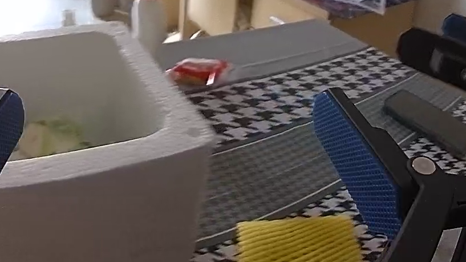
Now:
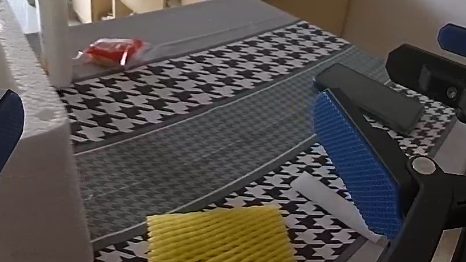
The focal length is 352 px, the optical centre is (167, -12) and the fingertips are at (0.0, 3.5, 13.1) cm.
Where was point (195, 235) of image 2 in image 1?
[279, 239]
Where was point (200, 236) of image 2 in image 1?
[283, 241]
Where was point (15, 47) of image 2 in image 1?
[147, 70]
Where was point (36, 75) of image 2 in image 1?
[176, 97]
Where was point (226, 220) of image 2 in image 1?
[305, 227]
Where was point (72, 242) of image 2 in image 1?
[184, 243]
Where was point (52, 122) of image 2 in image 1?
[200, 138]
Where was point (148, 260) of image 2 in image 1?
[237, 261]
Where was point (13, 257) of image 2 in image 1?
[132, 256]
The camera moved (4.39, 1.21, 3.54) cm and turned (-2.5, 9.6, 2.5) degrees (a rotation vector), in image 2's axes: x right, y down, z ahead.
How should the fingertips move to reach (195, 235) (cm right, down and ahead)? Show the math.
In image 1: (279, 239)
Lens distortion: too large to triangulate
Estimated depth ≈ 22.5 cm
Right of the camera ≈ 2.2 cm
Down from the camera ≈ 19.2 cm
Offset = (right, down, depth) − fingertips = (2.2, 19.2, 22.5) − (0.0, 3.5, 13.1) = (2.2, 15.7, 9.4) cm
Is that point where the fingertips would close? no
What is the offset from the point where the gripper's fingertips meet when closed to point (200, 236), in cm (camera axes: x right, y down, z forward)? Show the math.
In image 1: (283, 241)
Lens distortion: too large to triangulate
Estimated depth ≈ 22.3 cm
Right of the camera ≈ 2.6 cm
Down from the camera ≈ 19.2 cm
Offset = (right, down, depth) − fingertips = (2.6, 19.2, 22.3) − (0.0, 3.5, 13.1) = (2.6, 15.7, 9.2) cm
Is that point where the fingertips would close? no
